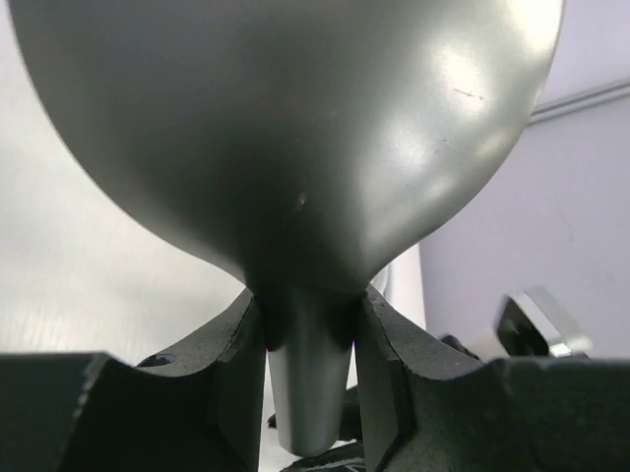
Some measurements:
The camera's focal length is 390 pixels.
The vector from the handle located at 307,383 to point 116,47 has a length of 11.5 cm.
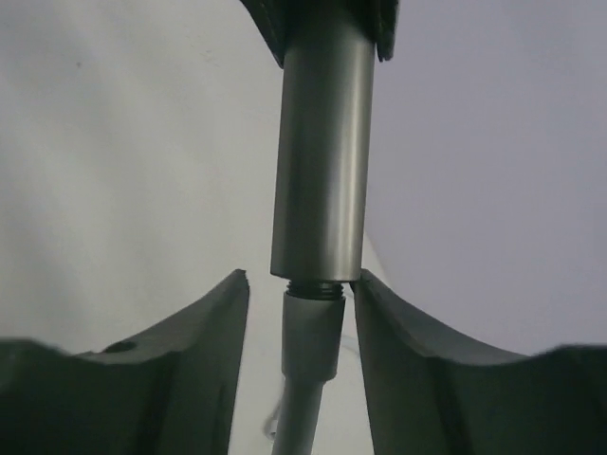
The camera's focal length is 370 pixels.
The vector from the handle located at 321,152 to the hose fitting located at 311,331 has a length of 6.2 cm.
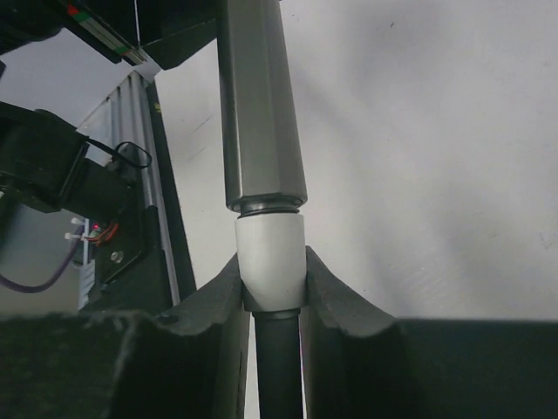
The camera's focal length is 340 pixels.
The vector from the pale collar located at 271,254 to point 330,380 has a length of 4.9 cm.
